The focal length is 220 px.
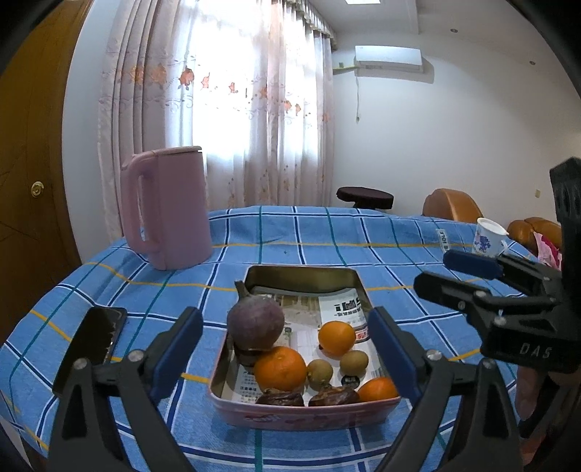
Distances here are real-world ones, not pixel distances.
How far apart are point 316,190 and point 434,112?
173.5 centimetres

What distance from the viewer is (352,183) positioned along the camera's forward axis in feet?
8.331

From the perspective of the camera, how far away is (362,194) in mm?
2068

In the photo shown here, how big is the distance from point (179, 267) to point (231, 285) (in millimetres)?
118

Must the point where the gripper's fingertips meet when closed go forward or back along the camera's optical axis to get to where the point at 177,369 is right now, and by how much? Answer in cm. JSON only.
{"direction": "back", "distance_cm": 5.5}

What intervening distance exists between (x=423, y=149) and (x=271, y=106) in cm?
179.4

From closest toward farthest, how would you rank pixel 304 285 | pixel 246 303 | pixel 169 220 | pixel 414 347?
1. pixel 414 347
2. pixel 246 303
3. pixel 304 285
4. pixel 169 220

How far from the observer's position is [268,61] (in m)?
1.112

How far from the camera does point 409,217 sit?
0.512 meters

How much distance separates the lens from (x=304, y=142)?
201.4cm

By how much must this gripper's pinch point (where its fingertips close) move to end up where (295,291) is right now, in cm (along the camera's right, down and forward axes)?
(1.6, 2.7, 18.7)

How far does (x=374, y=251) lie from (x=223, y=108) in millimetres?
1159

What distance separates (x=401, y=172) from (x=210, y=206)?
2135 mm

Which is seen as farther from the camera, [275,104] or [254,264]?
[275,104]

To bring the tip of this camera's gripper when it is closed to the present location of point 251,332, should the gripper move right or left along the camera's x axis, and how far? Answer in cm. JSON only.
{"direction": "left", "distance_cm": 2.6}

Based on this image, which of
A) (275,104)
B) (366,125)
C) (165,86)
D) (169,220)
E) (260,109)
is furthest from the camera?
(366,125)

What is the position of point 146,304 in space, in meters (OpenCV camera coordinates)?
(-0.198, 0.081, 0.269)

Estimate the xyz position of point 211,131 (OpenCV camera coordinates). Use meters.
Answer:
(-0.406, -0.654, 1.069)

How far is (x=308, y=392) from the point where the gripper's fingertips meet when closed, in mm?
111

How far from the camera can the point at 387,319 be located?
0.094 metres

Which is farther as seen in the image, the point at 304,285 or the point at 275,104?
the point at 275,104

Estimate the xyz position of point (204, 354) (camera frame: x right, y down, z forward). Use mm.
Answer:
(-85, 114, 208)

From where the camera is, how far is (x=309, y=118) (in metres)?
1.921

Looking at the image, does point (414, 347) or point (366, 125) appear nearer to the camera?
point (414, 347)

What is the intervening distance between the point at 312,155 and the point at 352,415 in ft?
7.408

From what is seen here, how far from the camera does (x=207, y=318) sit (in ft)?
0.850

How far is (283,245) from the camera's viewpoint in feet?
1.498
